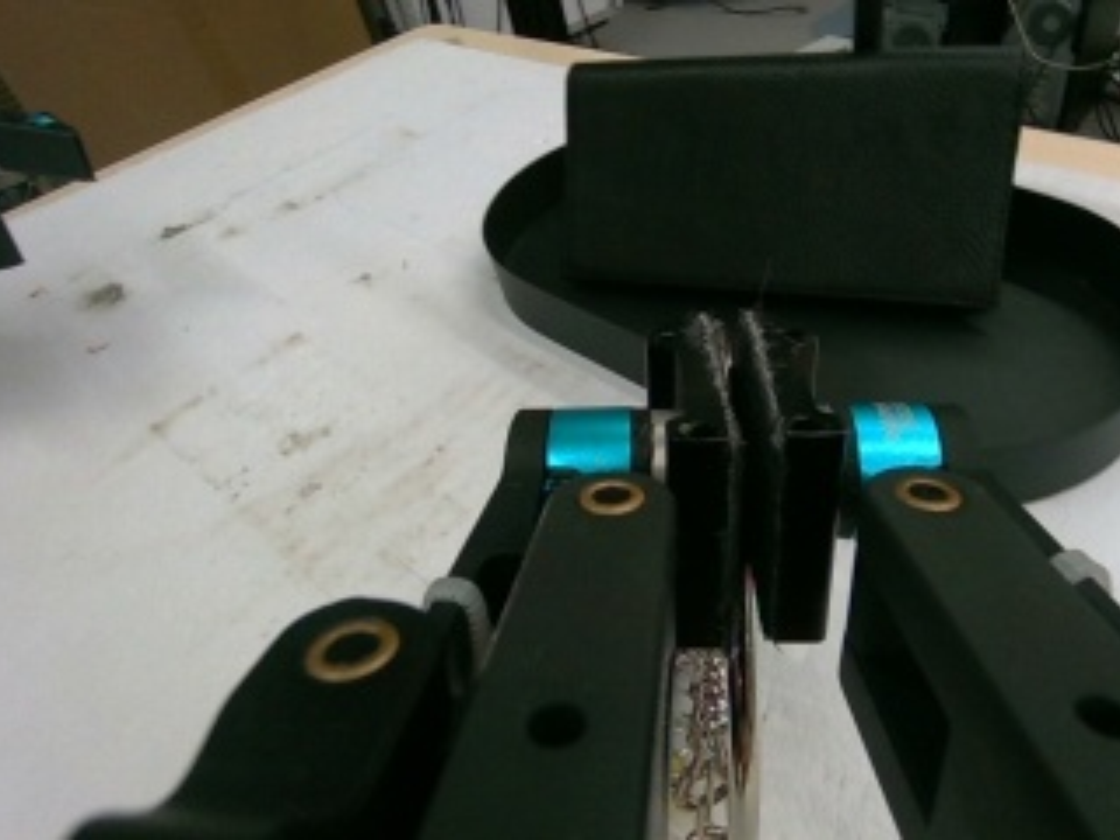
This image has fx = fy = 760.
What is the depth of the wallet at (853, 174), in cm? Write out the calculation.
Real size: about 18.1 cm
Edges: (569, 165), (1010, 179)
Apparent size = sqrt((1010 - 569)^2 + (179 - 165)^2) = 441 px
Distance from the camera = focal length * real size / apparent size = 760 * 18.1 / 441 = 31.2 cm
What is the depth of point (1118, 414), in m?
0.22
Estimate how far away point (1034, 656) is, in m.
0.06
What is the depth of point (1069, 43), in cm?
145.3
